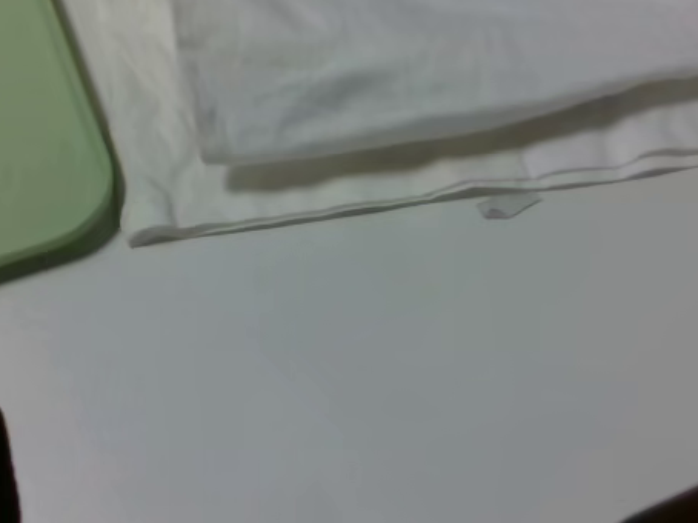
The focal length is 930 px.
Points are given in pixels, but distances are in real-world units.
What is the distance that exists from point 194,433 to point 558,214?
186 millimetres

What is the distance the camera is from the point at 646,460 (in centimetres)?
37.5

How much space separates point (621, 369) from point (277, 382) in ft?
0.468

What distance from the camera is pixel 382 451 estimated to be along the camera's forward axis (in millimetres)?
369

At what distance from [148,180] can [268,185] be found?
54 millimetres

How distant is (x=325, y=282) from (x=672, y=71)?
0.679 ft

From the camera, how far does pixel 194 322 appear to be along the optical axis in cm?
38.8

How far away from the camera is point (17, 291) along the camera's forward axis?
1.277 ft

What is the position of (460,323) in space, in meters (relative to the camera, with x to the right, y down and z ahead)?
(0.047, 0.026, 0.395)

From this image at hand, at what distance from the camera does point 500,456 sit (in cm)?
37.2

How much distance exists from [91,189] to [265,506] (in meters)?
0.158

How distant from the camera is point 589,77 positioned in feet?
1.461

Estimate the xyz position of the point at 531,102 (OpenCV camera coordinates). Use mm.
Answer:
(86, -76, 441)

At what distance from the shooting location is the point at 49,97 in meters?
0.434

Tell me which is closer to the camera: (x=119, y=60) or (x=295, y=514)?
(x=295, y=514)

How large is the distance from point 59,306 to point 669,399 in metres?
0.253

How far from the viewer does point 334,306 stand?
0.395m

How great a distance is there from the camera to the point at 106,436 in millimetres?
364

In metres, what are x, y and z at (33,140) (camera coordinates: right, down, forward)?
(-0.143, -0.055, 0.422)
